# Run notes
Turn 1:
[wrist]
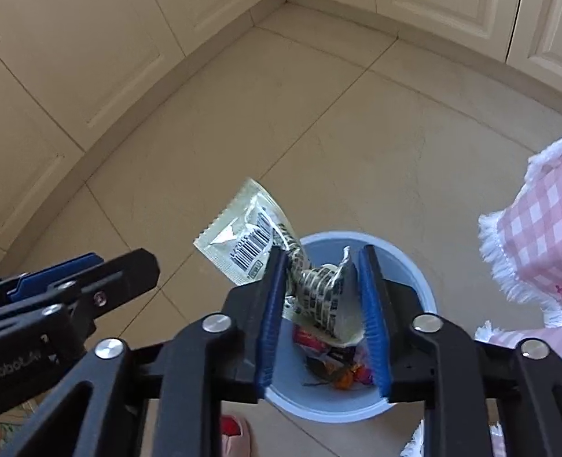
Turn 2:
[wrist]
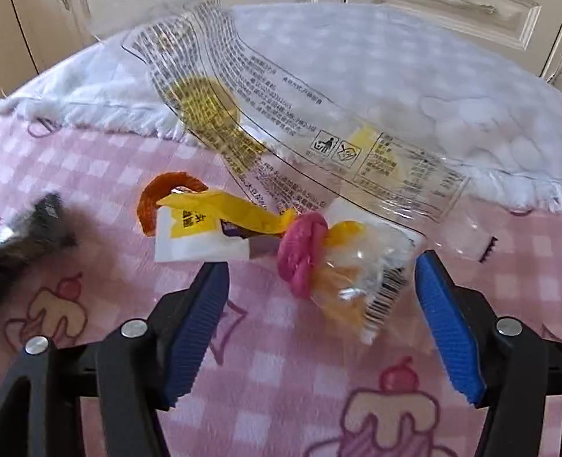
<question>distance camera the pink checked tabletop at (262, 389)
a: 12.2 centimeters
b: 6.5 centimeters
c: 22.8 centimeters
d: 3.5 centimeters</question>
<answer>a</answer>
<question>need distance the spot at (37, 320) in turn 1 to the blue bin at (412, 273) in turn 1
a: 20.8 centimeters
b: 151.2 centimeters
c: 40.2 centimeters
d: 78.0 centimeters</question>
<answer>c</answer>
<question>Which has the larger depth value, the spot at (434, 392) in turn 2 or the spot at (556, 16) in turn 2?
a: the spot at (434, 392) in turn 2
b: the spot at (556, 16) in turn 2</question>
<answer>b</answer>
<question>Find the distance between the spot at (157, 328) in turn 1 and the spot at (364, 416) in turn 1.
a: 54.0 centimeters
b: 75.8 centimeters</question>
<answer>a</answer>
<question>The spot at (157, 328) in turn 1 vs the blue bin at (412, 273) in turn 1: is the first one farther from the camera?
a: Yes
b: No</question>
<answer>a</answer>
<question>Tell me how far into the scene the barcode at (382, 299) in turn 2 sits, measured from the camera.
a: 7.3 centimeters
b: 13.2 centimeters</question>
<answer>b</answer>
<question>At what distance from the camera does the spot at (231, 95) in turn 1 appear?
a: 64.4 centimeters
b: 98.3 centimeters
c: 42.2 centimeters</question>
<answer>b</answer>
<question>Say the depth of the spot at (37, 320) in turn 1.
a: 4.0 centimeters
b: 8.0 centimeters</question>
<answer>b</answer>
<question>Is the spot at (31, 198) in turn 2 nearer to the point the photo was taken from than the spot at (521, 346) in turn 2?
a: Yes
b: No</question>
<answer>b</answer>
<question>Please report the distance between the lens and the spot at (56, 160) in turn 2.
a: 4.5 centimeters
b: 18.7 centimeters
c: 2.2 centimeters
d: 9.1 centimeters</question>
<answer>b</answer>
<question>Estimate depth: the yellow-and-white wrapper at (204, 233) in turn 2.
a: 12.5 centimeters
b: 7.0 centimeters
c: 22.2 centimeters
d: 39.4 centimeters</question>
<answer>a</answer>
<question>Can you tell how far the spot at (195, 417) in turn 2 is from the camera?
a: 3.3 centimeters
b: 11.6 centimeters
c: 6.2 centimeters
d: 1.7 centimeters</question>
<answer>b</answer>
